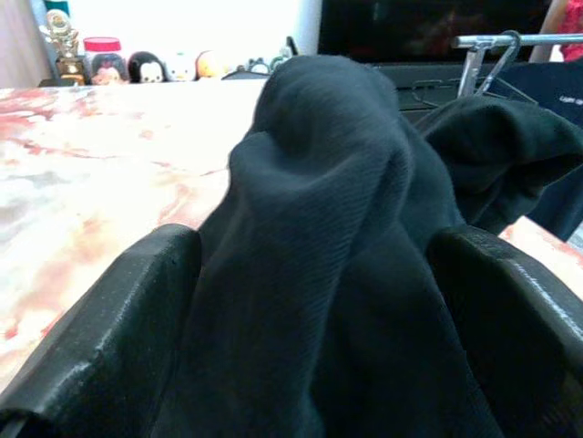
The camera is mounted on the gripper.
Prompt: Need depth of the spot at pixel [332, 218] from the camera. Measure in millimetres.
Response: Roughly 65 mm from the viewpoint.

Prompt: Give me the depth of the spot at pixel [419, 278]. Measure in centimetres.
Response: 9 cm.

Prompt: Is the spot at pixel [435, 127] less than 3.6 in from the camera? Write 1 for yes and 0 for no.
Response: 0

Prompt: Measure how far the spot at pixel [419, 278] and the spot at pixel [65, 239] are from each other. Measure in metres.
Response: I get 0.27 m.

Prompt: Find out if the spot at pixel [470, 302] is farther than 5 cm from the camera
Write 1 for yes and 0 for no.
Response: 1

